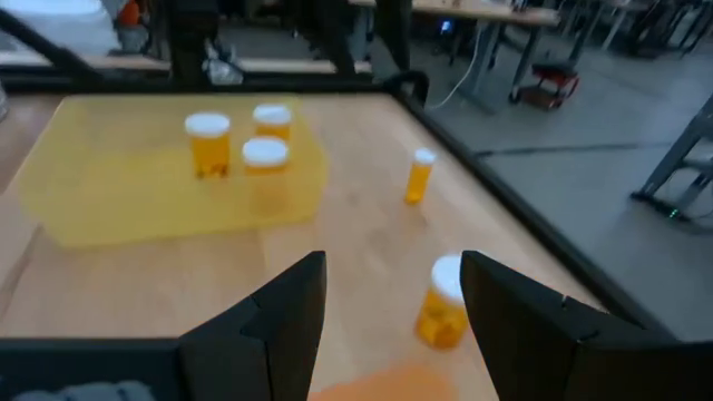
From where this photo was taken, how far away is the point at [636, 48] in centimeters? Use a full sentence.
In camera coordinates, the point at [636, 48] has a depth of 497.1 centimetres.
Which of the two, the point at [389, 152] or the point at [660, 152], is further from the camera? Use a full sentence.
Given the point at [389, 152] and the point at [660, 152], the farther one from the lens is the point at [660, 152].
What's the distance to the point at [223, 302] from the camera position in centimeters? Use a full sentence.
The point at [223, 302] appears at a camera distance of 29.1 centimetres.
